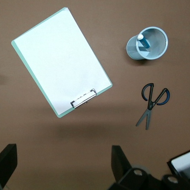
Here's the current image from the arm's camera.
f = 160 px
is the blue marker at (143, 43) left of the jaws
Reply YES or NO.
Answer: NO.
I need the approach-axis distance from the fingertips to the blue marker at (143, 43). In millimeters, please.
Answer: Roughly 319 mm.
